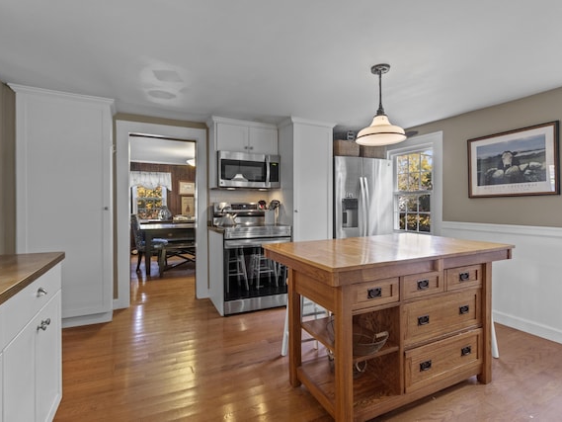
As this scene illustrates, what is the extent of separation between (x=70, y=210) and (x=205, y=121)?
176 cm

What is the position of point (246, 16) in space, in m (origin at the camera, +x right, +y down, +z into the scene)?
(-0.19, -1.08, 1.68)

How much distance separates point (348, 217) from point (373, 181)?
629 millimetres

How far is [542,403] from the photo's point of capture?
176 cm

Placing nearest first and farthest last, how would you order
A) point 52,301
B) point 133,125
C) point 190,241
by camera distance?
point 52,301 → point 133,125 → point 190,241

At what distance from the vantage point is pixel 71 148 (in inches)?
114

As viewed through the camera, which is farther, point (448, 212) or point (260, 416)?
point (448, 212)

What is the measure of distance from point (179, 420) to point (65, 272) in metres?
2.00

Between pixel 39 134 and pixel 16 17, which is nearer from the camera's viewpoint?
pixel 16 17

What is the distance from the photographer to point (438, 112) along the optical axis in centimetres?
331

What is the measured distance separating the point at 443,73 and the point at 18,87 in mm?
3562

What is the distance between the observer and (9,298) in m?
1.09

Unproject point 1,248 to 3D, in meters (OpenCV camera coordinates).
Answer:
(-2.38, 0.32, 2.62)

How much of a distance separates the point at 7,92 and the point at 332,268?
316 centimetres

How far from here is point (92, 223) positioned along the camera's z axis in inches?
117

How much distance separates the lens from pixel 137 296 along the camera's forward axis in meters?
3.94

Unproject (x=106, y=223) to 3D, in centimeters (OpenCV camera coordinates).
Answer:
(-174, 13, 303)

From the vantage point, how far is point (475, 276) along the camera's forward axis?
6.30ft

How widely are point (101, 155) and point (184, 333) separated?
6.22 feet

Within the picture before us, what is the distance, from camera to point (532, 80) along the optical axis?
2.45 metres

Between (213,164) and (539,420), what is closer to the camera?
(539,420)

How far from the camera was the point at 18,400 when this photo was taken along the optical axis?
115cm

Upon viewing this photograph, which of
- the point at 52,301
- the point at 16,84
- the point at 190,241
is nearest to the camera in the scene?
the point at 52,301
